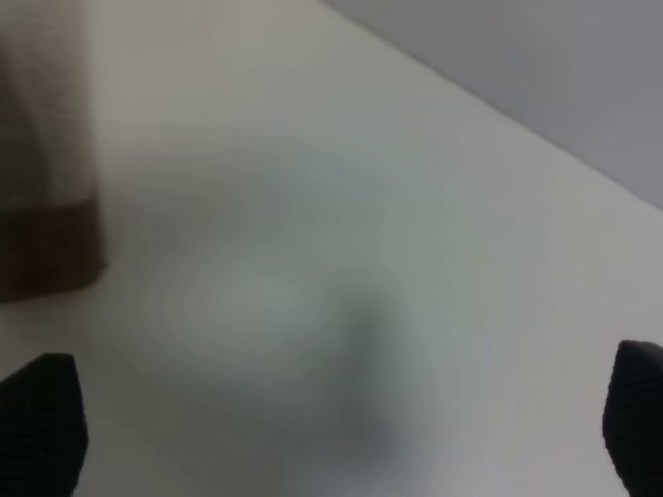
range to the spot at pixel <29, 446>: 9.9 centimetres
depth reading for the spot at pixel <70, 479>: 11.2 centimetres
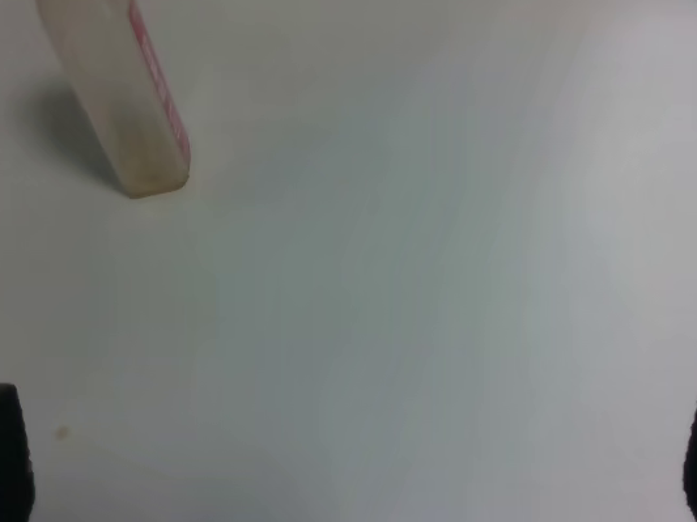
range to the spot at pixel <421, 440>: 33.8 centimetres
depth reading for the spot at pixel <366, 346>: 36.8 centimetres
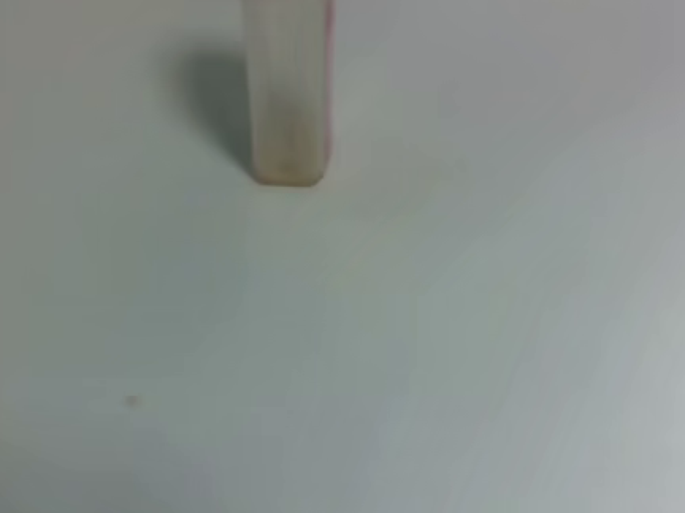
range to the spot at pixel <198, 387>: 41.2 centimetres
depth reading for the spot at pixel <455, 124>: 53.4 centimetres
